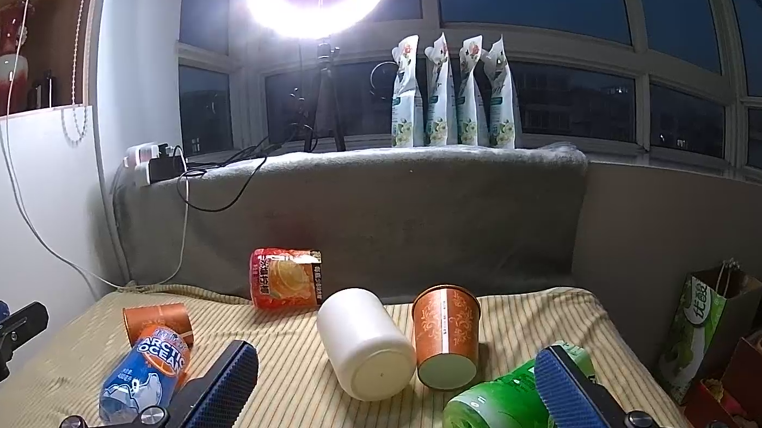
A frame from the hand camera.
**Question:** How far should the jaws open to grab the white jar?
**Answer:** About 64 mm

**Question:** Does the copper patterned cup at (444, 310) measure wider than 40 mm across? Answer yes or no.
**Answer:** Yes

**Question:** When you look at this photo, can you tell me which of the two, the orange snack can at (284, 278) or the white jar, is positioned farther away from the camera that took it?
**Answer:** The orange snack can

**Question:** What's the 3D distance the white jar at (372, 357) to the orange snack can at (284, 278)?
**Answer:** About 209 mm

